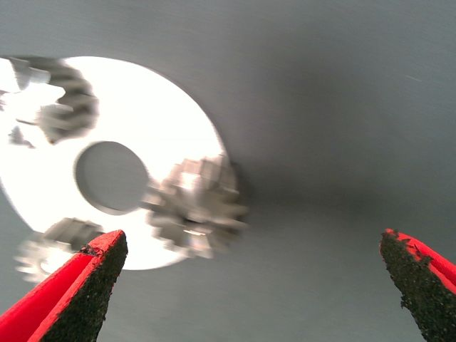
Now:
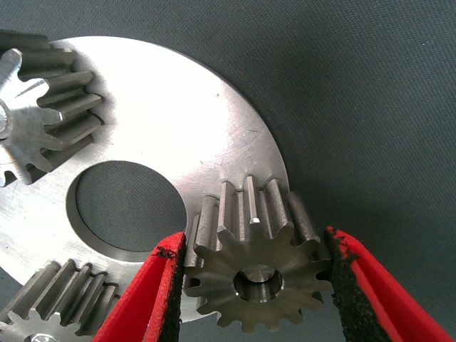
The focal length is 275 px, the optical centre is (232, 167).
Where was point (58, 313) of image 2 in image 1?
[68, 243]
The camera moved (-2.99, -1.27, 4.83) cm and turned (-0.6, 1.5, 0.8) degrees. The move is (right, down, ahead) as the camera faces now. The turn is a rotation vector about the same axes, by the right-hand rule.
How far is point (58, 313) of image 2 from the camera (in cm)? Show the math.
Match in image 1: (68, 243)
Lens distortion: small
Without the rotation = (68, 243) rotated by (0.6, -1.5, -0.8) degrees = (60, 243)
Parallax in y = 243 - 313 = -70 px
Pixels from centre = 243 - 167 = 76 px
Depth = (focal length × move down - pixels from centre × move ahead) / parallax = (275 × (-1.27) - 76 × 4.83) / (-70) = (-349.25 - 367.08) / (-70) = -716.33 / (-70) = 10.2 cm
